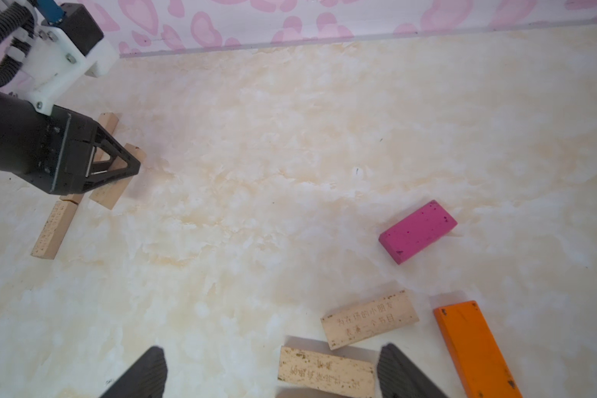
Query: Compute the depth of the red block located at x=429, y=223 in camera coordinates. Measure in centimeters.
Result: ~23.6 centimeters
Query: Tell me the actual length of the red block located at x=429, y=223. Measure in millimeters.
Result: ~64 millimeters
